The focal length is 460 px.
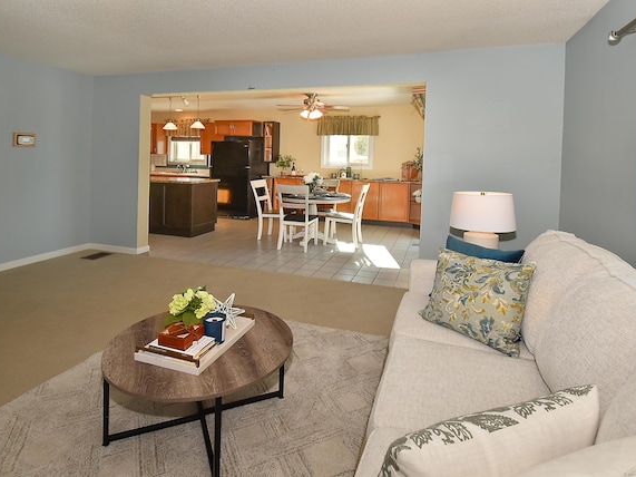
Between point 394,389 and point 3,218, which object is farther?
point 3,218

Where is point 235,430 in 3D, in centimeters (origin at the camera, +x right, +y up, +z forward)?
(-38, -87, 209)

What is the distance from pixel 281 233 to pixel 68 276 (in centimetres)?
284

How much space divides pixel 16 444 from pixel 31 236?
4.08 m

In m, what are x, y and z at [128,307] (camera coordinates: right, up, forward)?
(-1.60, -0.58, 3.85)

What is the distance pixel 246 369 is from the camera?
1.84 meters

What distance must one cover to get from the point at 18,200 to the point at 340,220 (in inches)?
163

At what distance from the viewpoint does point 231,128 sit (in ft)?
33.8

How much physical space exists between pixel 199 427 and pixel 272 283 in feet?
8.79

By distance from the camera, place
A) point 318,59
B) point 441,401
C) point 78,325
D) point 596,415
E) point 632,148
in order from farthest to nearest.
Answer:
point 318,59 > point 78,325 > point 632,148 > point 441,401 > point 596,415

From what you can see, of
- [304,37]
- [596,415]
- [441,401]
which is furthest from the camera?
[304,37]

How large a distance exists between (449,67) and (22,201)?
4.84 meters

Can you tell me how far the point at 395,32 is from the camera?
386cm

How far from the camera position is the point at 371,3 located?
3.21 meters

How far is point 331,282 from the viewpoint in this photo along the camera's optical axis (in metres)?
4.88

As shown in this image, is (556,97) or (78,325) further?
(556,97)

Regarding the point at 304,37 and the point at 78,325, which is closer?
the point at 78,325

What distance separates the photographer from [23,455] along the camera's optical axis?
185 centimetres

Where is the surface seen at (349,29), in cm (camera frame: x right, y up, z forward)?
(26, 172, 379)

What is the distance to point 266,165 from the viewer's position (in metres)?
10.3

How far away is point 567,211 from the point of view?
3941 mm

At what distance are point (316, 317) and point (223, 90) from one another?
9.98ft

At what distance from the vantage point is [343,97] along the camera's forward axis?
836cm
